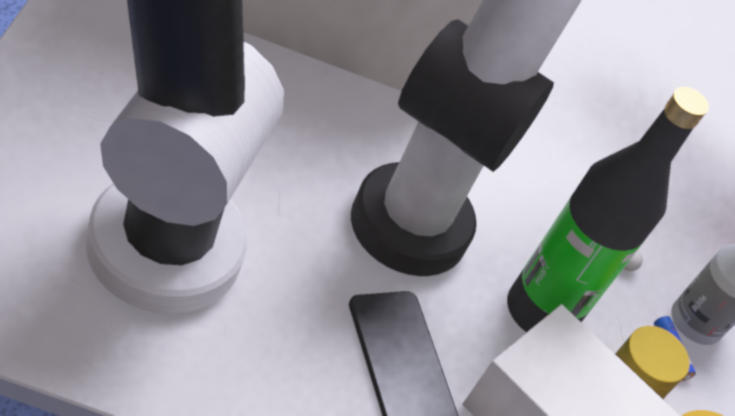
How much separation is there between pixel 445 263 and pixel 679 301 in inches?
10.11

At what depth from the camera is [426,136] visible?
1006 millimetres

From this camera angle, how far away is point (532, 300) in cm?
106.7

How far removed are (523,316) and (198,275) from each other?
319mm

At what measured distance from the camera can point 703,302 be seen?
1115mm

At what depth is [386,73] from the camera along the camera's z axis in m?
1.246

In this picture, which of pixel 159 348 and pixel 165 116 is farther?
pixel 159 348

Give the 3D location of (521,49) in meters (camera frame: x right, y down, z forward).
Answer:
(0.127, -0.130, 0.928)

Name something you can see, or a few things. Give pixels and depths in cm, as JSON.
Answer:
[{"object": "bottle", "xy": [605, 219], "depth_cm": 96.2}, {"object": "cylinder", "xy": [655, 358], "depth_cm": 105.1}]

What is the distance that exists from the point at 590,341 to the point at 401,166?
236mm

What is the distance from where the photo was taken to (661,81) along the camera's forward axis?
1.409 meters

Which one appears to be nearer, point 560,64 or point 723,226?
point 723,226

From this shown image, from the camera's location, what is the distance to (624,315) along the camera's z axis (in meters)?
1.143

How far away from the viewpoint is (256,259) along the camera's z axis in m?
1.056

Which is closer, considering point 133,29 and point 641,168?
point 133,29

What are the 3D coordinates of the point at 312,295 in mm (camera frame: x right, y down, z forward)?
(-51, 82, 1048)

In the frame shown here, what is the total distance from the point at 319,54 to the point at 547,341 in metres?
0.440

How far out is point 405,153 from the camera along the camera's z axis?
41.59 inches
